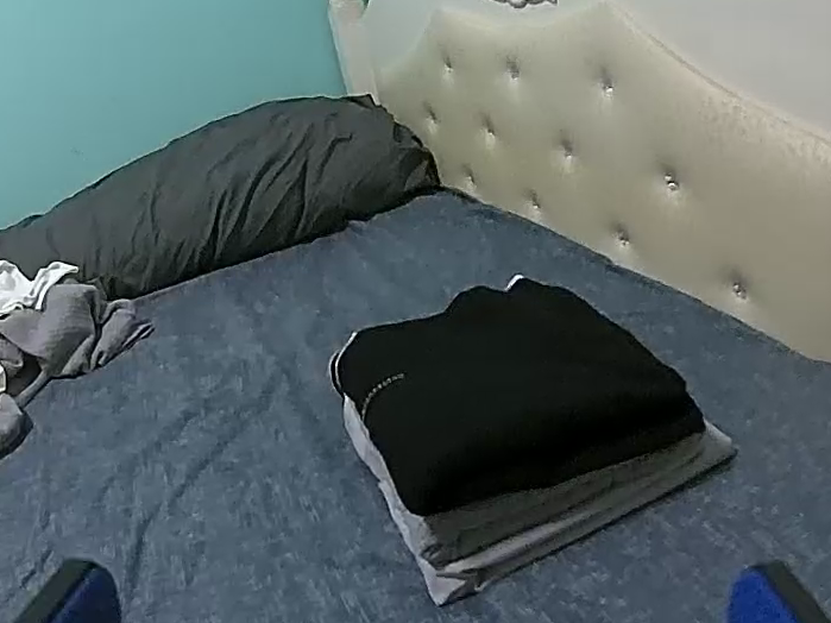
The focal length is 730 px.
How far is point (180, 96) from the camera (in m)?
1.431
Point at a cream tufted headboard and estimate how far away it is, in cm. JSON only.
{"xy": [606, 29], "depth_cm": 74.1}
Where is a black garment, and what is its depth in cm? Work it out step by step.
Position in the image: (515, 388)
Edges: (369, 434), (641, 343)
Size in the image = √((641 - 369)² + (434 - 343)²) = 287 px
Physical size ≈ 22.0 cm
Distance = focal length · physical size / size in the image = 730 · 22.0 / 287 = 56.0 cm
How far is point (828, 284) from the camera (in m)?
0.600
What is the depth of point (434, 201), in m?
1.228
